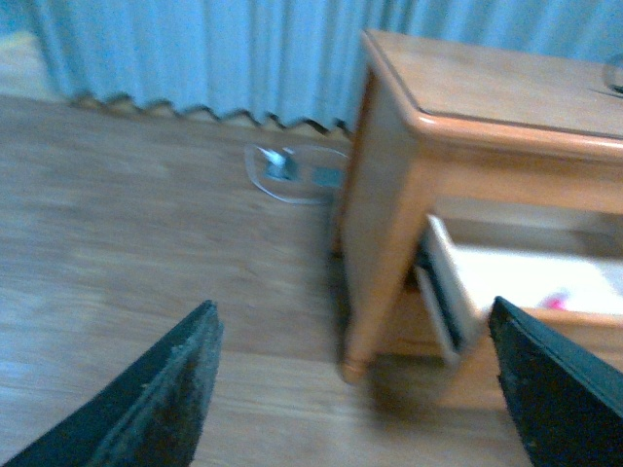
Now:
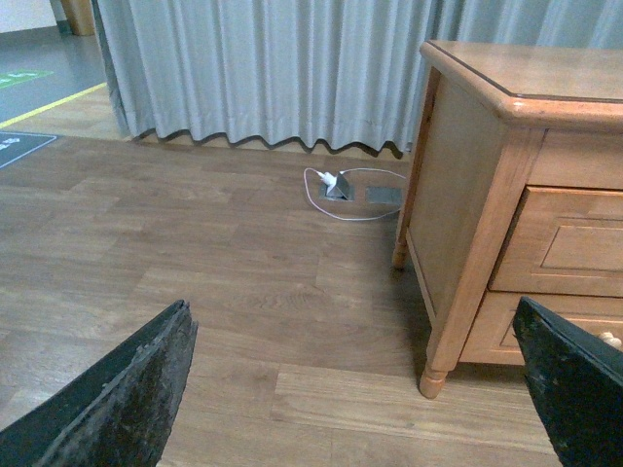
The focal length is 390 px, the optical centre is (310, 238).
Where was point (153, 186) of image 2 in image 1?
[87, 156]
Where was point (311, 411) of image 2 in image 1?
[236, 397]
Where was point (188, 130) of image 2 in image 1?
[129, 96]
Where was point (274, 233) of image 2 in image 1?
[214, 213]
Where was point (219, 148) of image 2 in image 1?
[163, 117]
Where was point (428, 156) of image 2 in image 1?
[362, 148]
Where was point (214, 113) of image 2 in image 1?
[157, 79]
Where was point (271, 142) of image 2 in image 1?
[218, 114]
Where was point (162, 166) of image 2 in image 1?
[98, 135]
